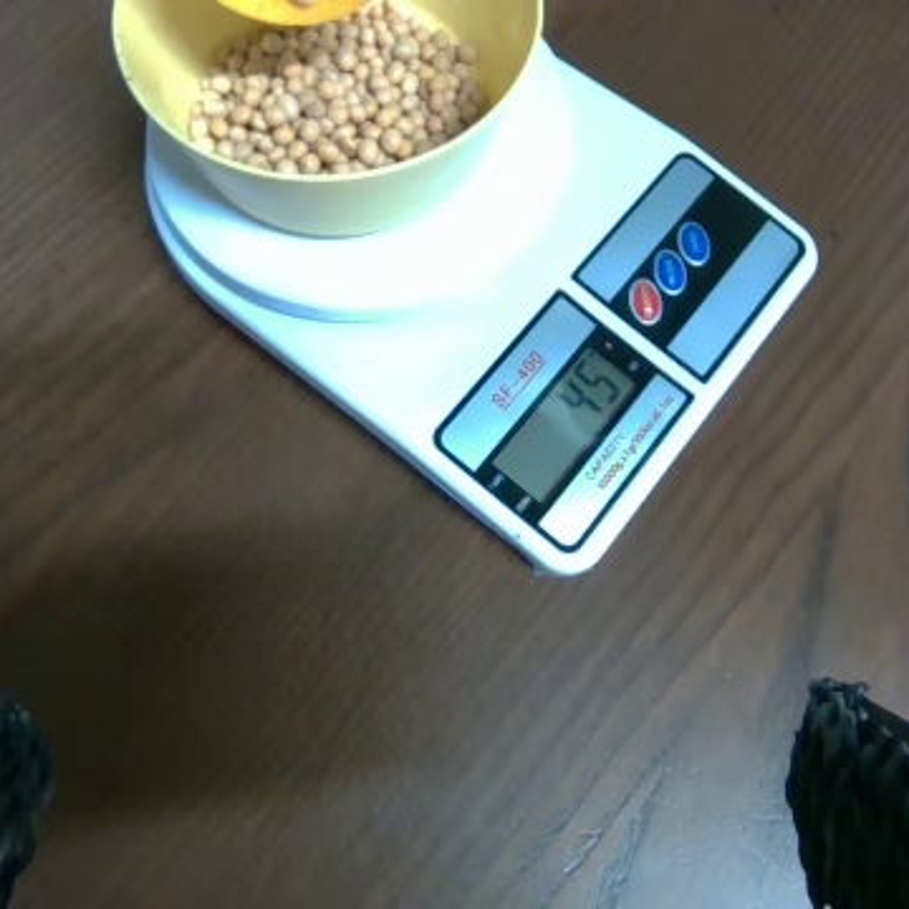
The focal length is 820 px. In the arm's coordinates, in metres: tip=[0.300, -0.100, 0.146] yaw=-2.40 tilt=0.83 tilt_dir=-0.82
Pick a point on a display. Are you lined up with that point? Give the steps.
Display: at (589, 392)
Spot straight below the gripper: (424, 767)
Gap right in the picture: about 0.050 m
Gap up in the picture: about 0.110 m
Picture right, in the arm's axes = (cos(yaw), sin(yaw)) = (cos(-2.40), sin(-2.40)) = (-0.737, -0.675)
Picture up, in the arm's axes = (-sin(yaw), cos(yaw)) = (0.675, -0.737)
Move = gap right * picture right + gap up * picture up = 0.050 * (-0.737, -0.675) + 0.110 * (0.675, -0.737) = (0.037, -0.115) m
New position = tip + move = (0.300, -0.100) + (0.037, -0.115) = (0.337, -0.215) m
Distance to move = sqrt(0.037^2 + (-0.115)^2) = 0.121 m
Lined up (within 0.02 m)? 0.121 >= 0.02, so no
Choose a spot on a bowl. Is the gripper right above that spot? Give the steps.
Bowl: at (304, 203)
Spot straight below the gripper: (424, 767)
Gap right in the picture: about -0.035 m
Gap up in the picture: about 0.141 m
Picture right, in the arm's axes = (cos(yaw), sin(yaw)) = (cos(-2.40), sin(-2.40)) = (-0.737, -0.675)
Picture up, in the arm's axes = (-sin(yaw), cos(yaw)) = (0.675, -0.737)
Move = gap right * picture right + gap up * picture up = -0.035 * (-0.737, -0.675) + 0.141 * (0.675, -0.737) = (0.121, -0.080) m
New position = tip + move = (0.300, -0.100) + (0.121, -0.080) = (0.421, -0.180) m
Distance to move = sqrt(0.121^2 + (-0.080)^2) = 0.145 m
Lined up (within 0.02 m)? 0.145 >= 0.02, so no
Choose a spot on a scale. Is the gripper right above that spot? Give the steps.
Scale: at (534, 329)
Spot straight below the gripper: (424, 767)
Gap right in the picture: about 0.033 m
Gap up in the picture: about 0.130 m
Picture right, in the arm's axes = (cos(yaw), sin(yaw)) = (cos(-2.40), sin(-2.40)) = (-0.737, -0.675)
Picture up, in the arm's axes = (-sin(yaw), cos(yaw)) = (0.675, -0.737)
Move = gap right * picture right + gap up * picture up = 0.033 * (-0.737, -0.675) + 0.130 * (0.675, -0.737) = (0.063, -0.118) m
New position = tip + move = (0.300, -0.100) + (0.063, -0.118) = (0.363, -0.218) m
Distance to move = sqrt(0.063^2 + (-0.118)^2) = 0.134 m
Lined up (within 0.02 m)? 0.134 >= 0.02, so no
